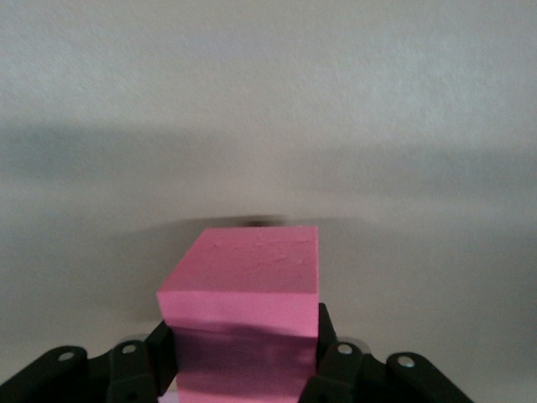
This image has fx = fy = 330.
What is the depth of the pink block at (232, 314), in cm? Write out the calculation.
True span ≈ 5.8 cm
Edges: (162, 314), (317, 314)
Apparent span = 317 - 162 = 155 px
Distance = focal length · true span / apparent span = 330 · 5.8 / 155 = 12.3 cm
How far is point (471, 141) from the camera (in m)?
0.194
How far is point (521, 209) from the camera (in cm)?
20.7
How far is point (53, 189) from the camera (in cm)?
19.1
